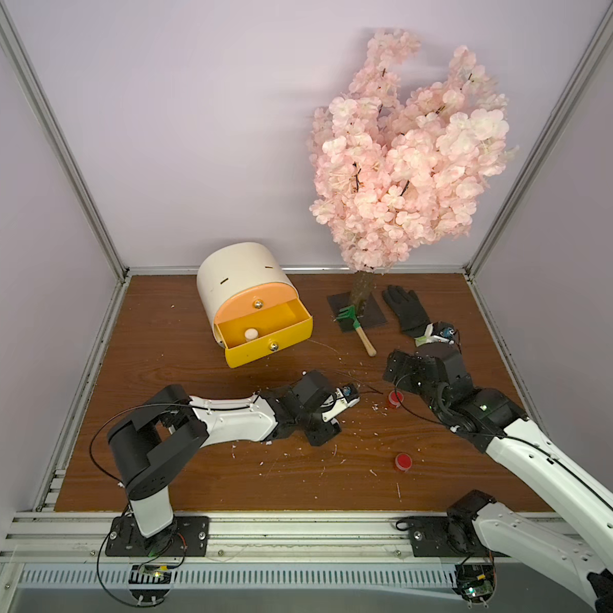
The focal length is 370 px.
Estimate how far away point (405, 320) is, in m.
1.086
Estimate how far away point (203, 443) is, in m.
0.476
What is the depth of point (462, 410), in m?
0.535
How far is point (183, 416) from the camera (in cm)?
51.1
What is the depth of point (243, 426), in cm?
56.8
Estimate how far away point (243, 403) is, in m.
0.601
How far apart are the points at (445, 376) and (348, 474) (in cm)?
38.6
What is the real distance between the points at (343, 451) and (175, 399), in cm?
51.0
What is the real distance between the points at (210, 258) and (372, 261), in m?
0.402
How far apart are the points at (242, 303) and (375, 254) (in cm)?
31.7
